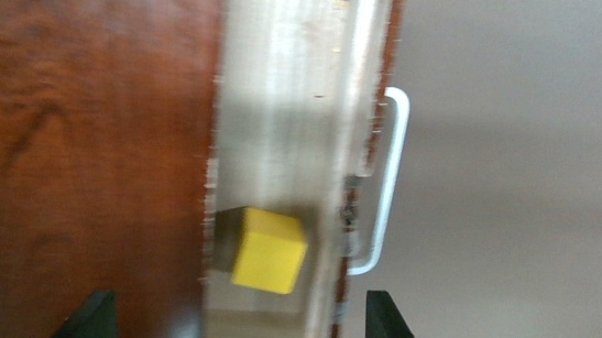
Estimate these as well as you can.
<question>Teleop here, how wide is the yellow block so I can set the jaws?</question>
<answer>It measures about 0.052 m.</answer>
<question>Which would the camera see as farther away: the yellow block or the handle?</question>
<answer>Looks like the handle.</answer>
